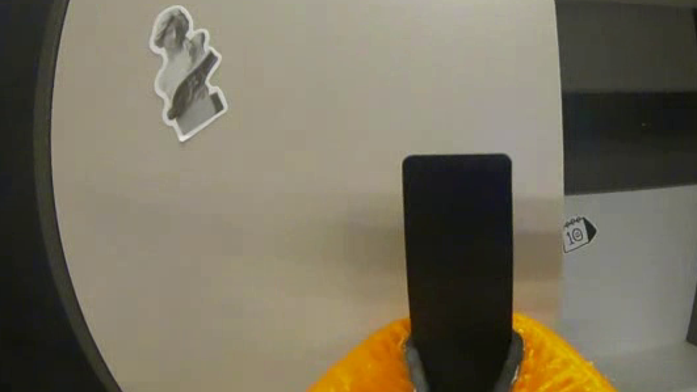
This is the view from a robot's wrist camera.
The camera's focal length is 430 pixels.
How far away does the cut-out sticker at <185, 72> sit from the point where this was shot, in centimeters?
16.1 cm
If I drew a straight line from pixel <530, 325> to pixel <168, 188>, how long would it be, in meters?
0.151 m
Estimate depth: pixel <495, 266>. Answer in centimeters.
10.7 cm
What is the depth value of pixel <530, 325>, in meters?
0.120 m
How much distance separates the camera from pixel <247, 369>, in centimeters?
17.7 cm
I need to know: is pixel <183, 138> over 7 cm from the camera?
yes
